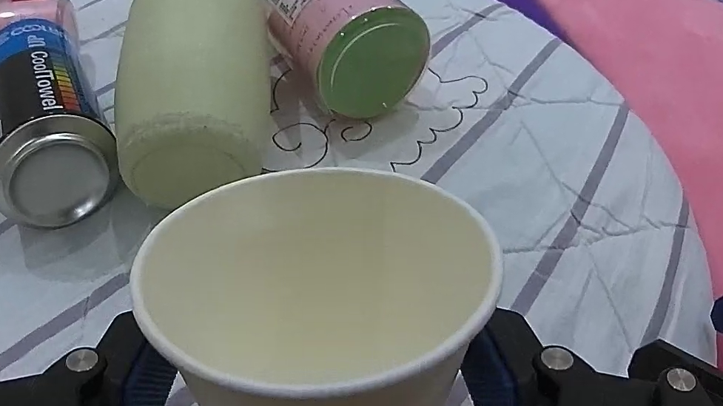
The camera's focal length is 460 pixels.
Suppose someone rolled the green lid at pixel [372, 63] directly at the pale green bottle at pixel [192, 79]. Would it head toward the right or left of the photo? Left.
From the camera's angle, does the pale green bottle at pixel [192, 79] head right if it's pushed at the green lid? Yes.
